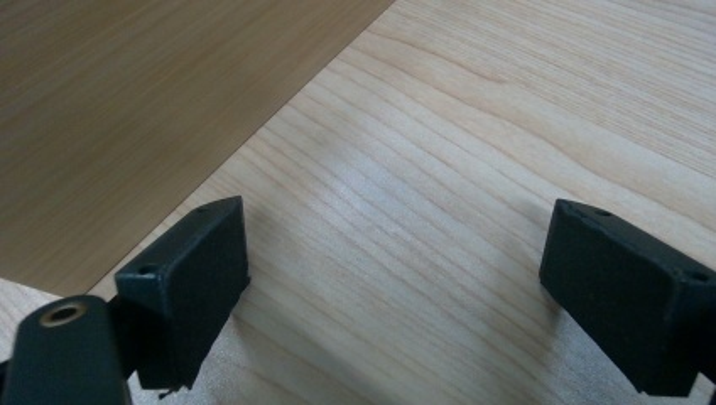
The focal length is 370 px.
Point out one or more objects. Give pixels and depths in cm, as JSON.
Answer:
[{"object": "bench", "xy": [471, 169], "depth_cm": 14.4}]

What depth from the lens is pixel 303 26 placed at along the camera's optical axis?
0.147 m

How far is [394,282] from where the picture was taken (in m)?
0.127

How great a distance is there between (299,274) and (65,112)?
0.082 meters

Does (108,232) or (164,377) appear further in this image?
(108,232)

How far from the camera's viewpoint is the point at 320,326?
122 mm

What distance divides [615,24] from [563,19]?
0.078ft

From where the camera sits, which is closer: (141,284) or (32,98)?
(141,284)

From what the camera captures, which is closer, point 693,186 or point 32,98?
point 32,98

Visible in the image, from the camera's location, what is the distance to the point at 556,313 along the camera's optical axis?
119 mm

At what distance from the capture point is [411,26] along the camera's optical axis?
0.595ft

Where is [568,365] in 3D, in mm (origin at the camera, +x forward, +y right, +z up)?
(112, 65, -50)

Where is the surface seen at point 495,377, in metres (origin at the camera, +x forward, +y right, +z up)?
(0.112, 0.043, -0.054)

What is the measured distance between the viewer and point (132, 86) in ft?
0.346

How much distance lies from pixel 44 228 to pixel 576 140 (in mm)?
187

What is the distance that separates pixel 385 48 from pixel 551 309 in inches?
5.20

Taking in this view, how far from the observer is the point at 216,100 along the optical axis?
5.28 inches

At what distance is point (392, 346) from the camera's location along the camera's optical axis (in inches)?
4.65
